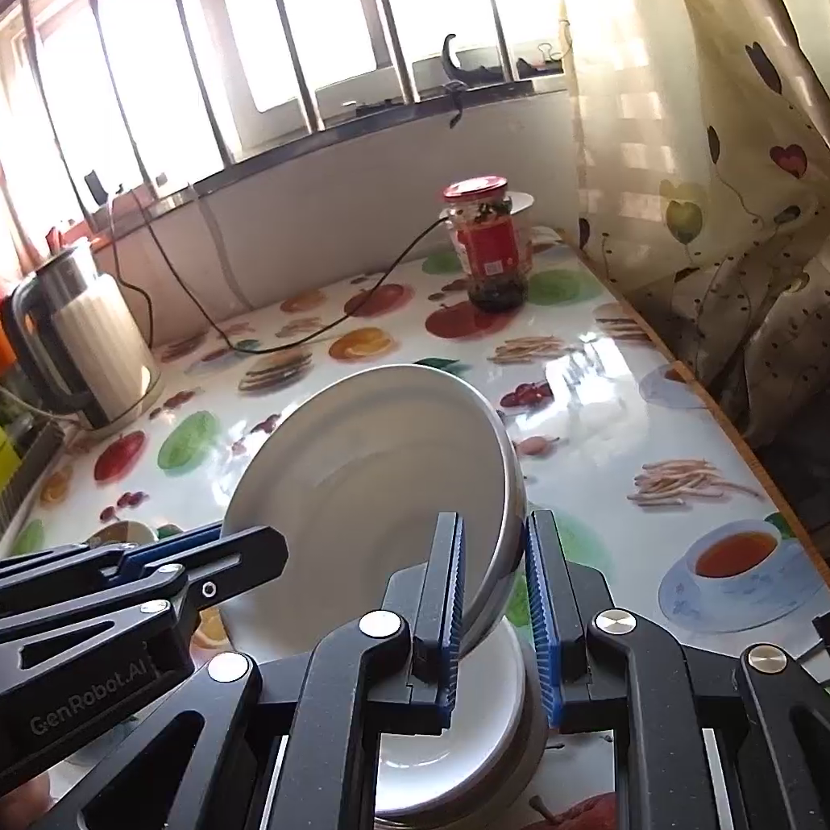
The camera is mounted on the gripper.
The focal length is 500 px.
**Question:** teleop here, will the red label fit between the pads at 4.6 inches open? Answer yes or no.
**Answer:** Yes.

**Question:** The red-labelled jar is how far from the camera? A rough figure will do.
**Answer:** I'd estimate 18 inches.

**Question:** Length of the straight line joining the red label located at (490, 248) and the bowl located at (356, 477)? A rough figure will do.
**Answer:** ~14 inches

